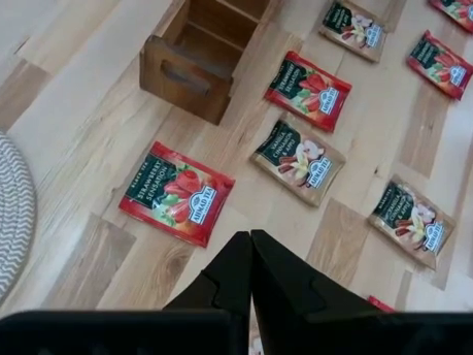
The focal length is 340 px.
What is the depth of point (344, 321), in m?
0.04
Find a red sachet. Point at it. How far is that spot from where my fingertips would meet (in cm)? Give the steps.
Where the fingertips would meet: pixel (252, 247), depth ≈ 11.0 cm
Red sachet: pixel (176, 194), depth ≈ 27.2 cm
Ahead = object depth − fingertip depth = 27.2 − 11.0 = 16.2 cm
Right of the fingertips ≈ -4.6 cm
Down from the fingertips ≈ -1.5 cm
Distance = √(ahead² + right² + down²) = √(16.2² + (-4.6)² + (-1.5)²) = 16.9 cm
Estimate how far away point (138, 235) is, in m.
0.26
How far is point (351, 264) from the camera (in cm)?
29.2
